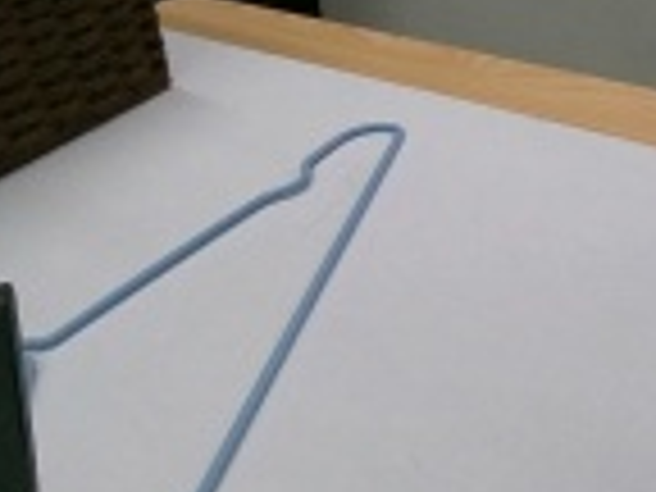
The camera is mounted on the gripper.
Point <348, 261> sits deeper in the scene than point <585, 330>, by 6.2 cm.
Point <612, 20> has a depth from the camera of 156.2 cm.
The Euclidean distance from point <612, 20> to point <599, 261> measures 126.8 cm.
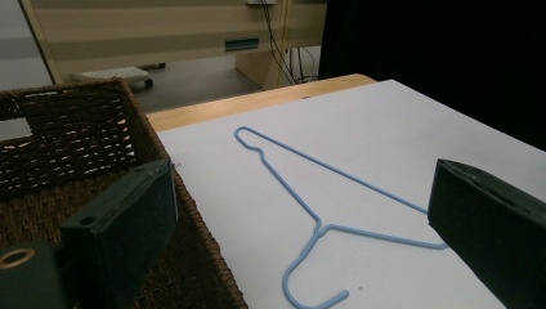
Point <235, 44> sits deeper in the scene than point <26, 202>, by 123.4 cm.
Point <233, 67> has a depth from the camera of 214.5 cm.
The Euclidean distance from point <120, 142> to point <235, 44> measures 133.2 cm.
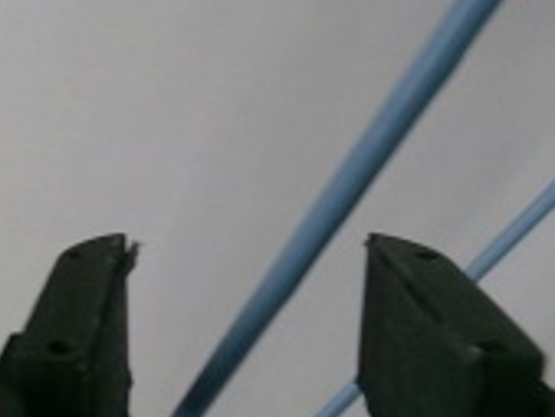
Point <402, 8> sits deeper in the scene than point <303, 359>, by 4.7 cm.
Point <287, 90> has a depth from the camera of 28.8 cm.
The Euclidean distance from point <303, 359> to point <543, 57> measures 12.3 cm.
